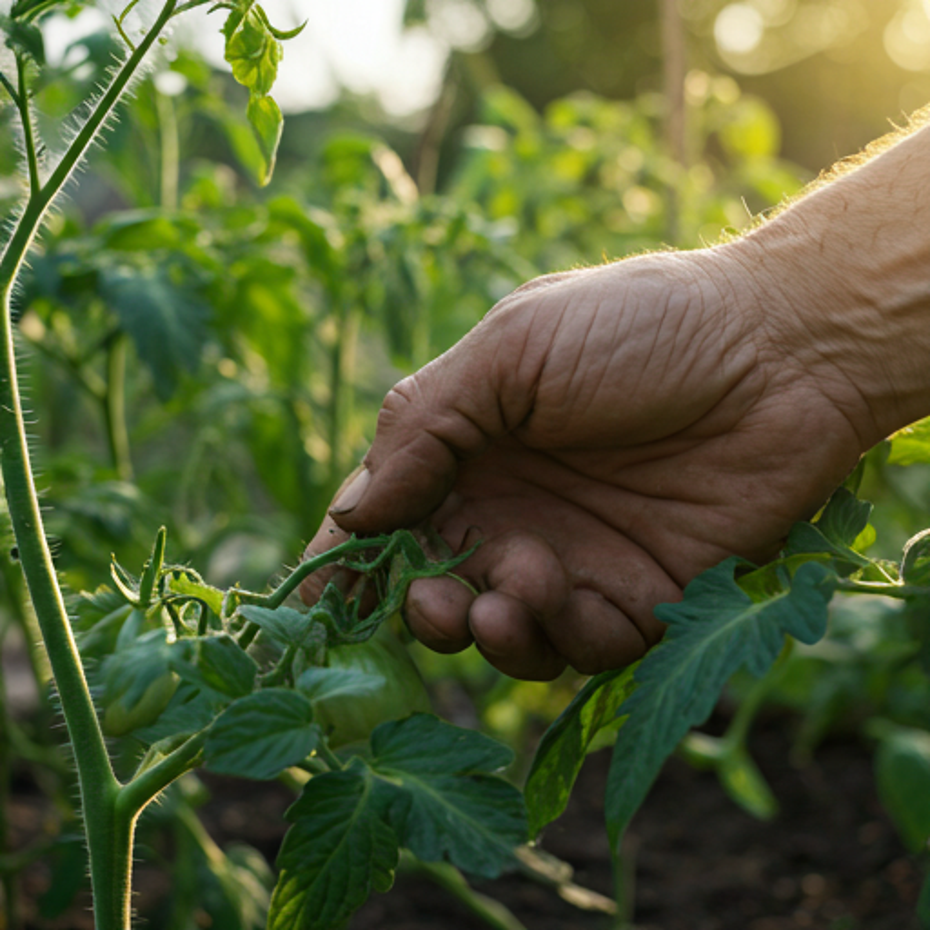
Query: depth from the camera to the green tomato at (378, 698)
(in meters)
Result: approx. 0.412 meters
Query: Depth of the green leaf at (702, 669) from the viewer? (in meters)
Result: approx. 0.350 meters
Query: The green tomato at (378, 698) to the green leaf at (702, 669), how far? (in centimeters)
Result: approx. 10.3 centimeters
